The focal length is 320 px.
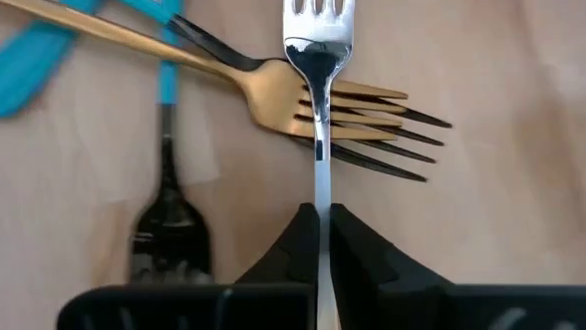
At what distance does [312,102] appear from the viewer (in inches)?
4.29

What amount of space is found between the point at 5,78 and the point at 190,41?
56 millimetres

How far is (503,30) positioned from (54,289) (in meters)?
0.188

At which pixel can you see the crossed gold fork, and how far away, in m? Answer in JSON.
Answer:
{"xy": [268, 85], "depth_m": 0.107}

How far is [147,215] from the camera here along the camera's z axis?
0.336 feet

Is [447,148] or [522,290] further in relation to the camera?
[447,148]

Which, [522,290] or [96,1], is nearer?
[522,290]

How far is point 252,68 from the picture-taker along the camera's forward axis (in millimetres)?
107

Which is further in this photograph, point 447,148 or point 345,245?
point 447,148

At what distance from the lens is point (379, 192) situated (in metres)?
0.117

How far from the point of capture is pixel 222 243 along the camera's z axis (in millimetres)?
107

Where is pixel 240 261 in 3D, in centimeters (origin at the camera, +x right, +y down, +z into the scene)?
(-1.7, 3.2, 10.8)

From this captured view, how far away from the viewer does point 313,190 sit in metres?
0.113

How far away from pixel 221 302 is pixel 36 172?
9.8 centimetres

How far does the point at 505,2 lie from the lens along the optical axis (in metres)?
0.132

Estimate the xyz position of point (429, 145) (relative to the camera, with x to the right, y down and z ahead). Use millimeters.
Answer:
(52, -8, 122)

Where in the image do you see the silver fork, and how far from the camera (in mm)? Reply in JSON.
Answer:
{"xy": [319, 40], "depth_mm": 111}

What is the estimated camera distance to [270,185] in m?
0.111

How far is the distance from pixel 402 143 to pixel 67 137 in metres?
0.114
